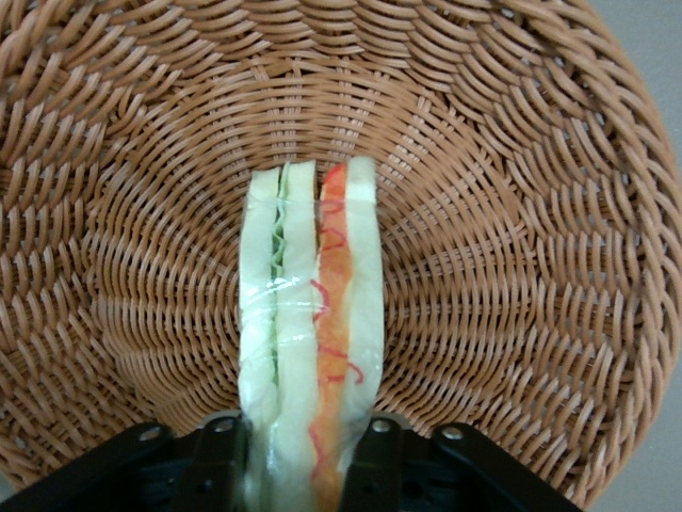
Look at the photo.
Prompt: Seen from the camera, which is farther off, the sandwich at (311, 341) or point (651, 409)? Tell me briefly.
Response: Point (651, 409), I'd say.

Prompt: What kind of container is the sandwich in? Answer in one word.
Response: Basket

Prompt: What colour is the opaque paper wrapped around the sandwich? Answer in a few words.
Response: None; the wrapping is clear

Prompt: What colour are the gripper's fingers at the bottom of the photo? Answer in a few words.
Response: Black

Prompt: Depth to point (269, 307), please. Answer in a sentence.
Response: It's 0.132 metres away.

